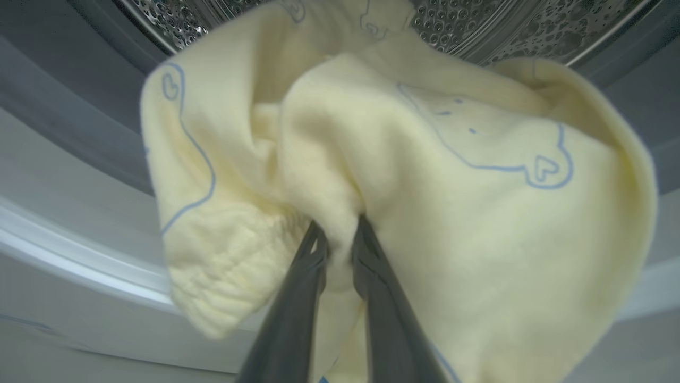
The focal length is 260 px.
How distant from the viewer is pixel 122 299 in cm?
15.9
